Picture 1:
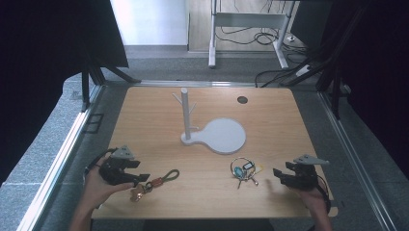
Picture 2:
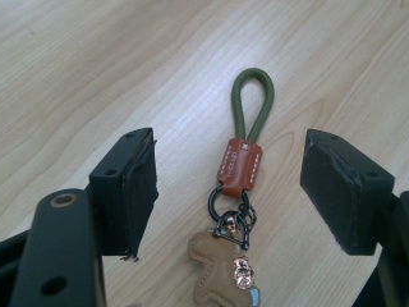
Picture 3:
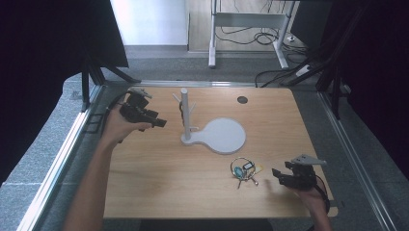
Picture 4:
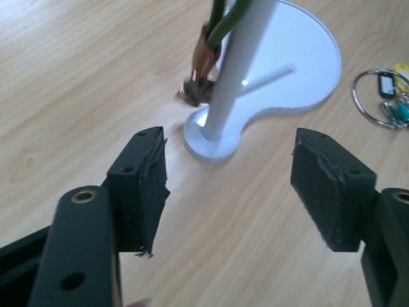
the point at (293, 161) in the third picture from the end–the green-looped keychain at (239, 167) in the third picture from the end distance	4.4 centimeters
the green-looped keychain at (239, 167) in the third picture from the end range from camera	18.7 centimeters
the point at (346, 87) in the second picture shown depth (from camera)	22.5 centimeters
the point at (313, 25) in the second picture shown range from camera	24.4 centimeters
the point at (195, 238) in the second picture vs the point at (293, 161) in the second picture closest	the point at (195, 238) in the second picture
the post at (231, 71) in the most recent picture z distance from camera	19.2 centimeters
